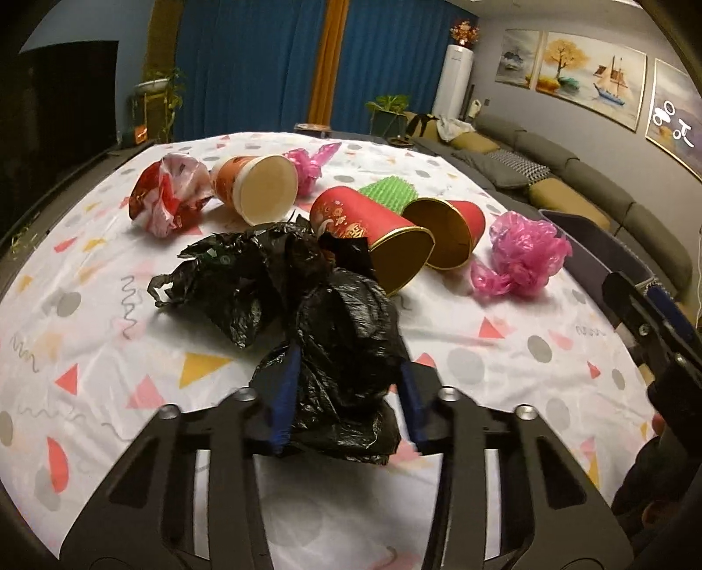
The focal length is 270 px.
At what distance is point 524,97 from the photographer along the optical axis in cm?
182.1

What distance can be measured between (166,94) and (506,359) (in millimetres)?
2531

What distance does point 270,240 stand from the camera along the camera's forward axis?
143 mm

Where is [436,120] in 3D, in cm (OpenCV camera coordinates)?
(96.7, -173.8, 243.6)

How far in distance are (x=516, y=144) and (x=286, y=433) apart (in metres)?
2.774

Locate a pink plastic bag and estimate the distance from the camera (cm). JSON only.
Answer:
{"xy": [522, 259], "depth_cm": 23.2}

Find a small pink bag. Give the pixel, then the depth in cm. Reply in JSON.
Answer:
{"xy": [310, 162], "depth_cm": 30.1}

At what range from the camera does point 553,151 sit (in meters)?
1.531

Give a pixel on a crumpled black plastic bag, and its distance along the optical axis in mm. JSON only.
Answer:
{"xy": [342, 332], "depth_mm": 102}

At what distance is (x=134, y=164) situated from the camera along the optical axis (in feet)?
1.238

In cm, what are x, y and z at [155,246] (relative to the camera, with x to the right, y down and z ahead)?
(-18.6, -3.2, 20.9)

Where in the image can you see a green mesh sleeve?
[385, 195]

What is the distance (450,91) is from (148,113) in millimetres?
3252

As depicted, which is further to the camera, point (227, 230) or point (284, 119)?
point (284, 119)

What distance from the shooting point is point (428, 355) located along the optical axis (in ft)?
0.567

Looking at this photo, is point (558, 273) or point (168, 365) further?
point (558, 273)

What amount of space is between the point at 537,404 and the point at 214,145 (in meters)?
0.663

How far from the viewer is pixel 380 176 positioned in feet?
1.409

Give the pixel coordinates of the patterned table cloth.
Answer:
[87, 351]

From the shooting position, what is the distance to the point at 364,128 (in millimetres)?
2977

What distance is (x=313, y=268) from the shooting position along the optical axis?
145 mm

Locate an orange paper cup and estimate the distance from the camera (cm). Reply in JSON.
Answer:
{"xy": [258, 188], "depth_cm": 22.6}

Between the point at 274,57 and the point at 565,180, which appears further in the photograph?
the point at 274,57
